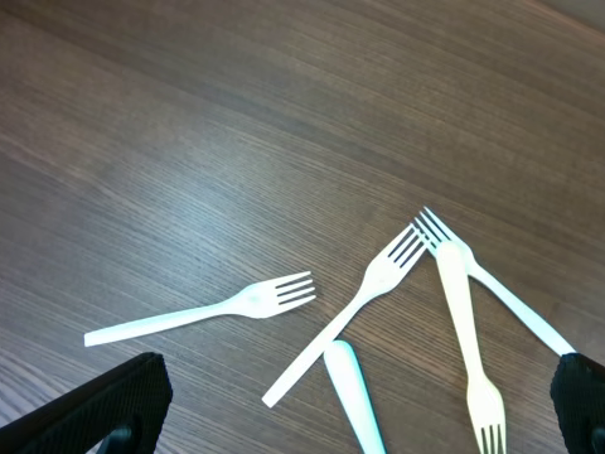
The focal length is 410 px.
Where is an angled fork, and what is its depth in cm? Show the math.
Pixel: (267, 298)
Edge pixels: (85, 344), (312, 287)
Size in pixels = sqrt((312 - 85)**2 + (344 - 287)**2) = 234 px
Physical size ~ 16.7 cm
Depth = focal length * physical size / size in pixels = 410 * 16.7 / 234 = 29.3 cm
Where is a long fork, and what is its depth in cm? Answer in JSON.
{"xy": [393, 262], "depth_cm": 32.7}
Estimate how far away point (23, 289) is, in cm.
29.7
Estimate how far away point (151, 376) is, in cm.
8.8
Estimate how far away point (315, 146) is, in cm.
35.2
